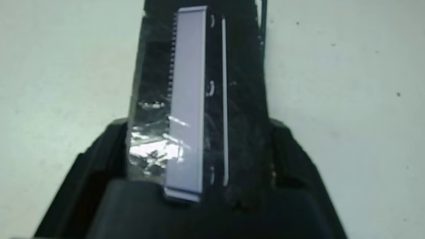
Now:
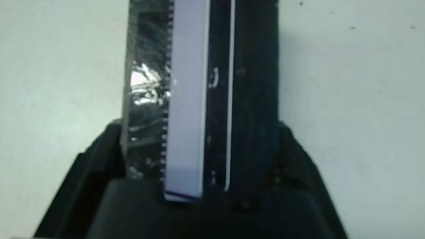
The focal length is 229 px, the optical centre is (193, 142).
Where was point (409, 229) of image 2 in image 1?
[370, 183]
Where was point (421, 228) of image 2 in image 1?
[380, 185]
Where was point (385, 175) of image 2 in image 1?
[352, 142]
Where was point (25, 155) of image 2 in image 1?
[82, 78]
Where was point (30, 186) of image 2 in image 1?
[82, 100]
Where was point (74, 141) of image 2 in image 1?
[122, 76]
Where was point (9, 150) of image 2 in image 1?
[71, 73]
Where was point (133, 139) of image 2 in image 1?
moved
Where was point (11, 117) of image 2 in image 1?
[77, 52]
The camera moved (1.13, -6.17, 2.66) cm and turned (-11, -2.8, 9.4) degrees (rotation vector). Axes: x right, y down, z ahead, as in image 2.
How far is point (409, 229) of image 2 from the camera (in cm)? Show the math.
In image 1: (370, 183)
Lens distortion: too large to triangulate
Depth by eye ≈ 10.8 cm
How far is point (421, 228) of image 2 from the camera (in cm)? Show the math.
In image 1: (380, 185)
Lens distortion: too large to triangulate
Depth by eye ≈ 10.9 cm
